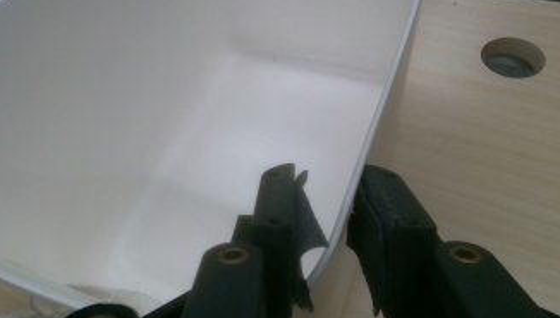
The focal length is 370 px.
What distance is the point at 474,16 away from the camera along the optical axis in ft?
1.112

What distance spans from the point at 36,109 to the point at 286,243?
0.653 ft

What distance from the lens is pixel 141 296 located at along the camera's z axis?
0.766 ft

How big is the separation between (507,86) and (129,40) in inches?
11.20

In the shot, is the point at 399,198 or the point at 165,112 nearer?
the point at 399,198

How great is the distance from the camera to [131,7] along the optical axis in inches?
9.95

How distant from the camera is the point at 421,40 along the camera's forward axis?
332 millimetres

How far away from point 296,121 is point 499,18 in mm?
213

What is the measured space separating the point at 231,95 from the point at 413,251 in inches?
10.49

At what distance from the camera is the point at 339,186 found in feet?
0.848

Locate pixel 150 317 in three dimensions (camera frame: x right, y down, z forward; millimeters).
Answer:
(-22, 27, 63)

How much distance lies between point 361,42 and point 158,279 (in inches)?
8.81

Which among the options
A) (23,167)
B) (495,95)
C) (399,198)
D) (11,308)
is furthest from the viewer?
(495,95)

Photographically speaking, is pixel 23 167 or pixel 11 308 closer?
pixel 23 167

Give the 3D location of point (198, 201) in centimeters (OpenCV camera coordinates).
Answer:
(-5.8, 3.1, 26.8)

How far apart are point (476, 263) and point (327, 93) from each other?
0.251 m

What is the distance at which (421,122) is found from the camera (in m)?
0.284

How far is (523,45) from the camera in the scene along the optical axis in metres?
0.317

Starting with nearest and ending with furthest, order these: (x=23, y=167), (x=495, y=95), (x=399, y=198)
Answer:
(x=399, y=198)
(x=23, y=167)
(x=495, y=95)

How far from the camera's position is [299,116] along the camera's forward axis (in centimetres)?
29.9

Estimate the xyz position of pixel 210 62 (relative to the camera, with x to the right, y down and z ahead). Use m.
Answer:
(-0.059, -0.081, 0.322)

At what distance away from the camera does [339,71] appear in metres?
0.311
